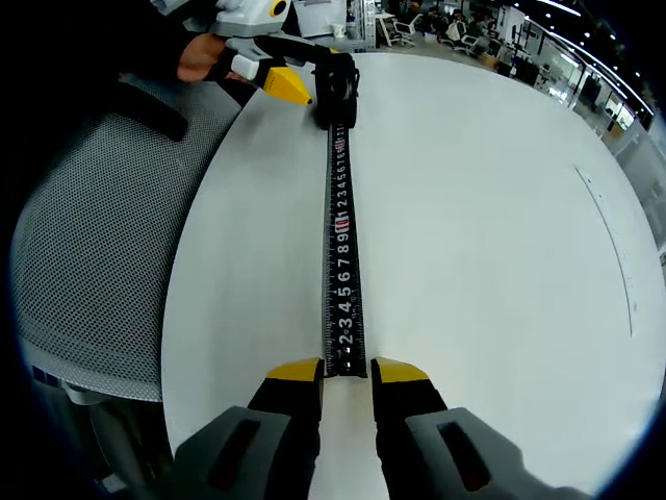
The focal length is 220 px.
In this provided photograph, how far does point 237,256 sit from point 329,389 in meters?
0.124

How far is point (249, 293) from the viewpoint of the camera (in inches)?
6.10

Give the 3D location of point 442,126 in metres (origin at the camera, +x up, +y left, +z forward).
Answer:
(0.163, -0.127, 0.222)

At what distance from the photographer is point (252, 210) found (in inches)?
7.35

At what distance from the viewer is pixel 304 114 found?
9.90 inches

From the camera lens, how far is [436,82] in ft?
0.945

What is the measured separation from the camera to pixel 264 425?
0.159 ft

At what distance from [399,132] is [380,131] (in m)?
0.022

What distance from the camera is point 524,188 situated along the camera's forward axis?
0.176 m

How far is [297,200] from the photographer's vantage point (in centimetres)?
18.6

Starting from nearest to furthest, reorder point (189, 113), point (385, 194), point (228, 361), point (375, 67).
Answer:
point (228, 361), point (385, 194), point (189, 113), point (375, 67)

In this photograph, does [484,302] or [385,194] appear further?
[385,194]

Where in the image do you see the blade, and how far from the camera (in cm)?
(343, 251), 14.6 cm

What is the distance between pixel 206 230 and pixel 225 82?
300 mm

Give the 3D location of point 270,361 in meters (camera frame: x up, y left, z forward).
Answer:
(-0.072, 0.049, 0.133)

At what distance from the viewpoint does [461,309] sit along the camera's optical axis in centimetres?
13.6

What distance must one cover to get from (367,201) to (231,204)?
0.131m

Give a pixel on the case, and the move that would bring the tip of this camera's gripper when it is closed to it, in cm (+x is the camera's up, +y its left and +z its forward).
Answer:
[338, 88], offset (23.7, 0.7, 5.6)

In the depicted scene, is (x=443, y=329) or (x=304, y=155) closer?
(x=443, y=329)
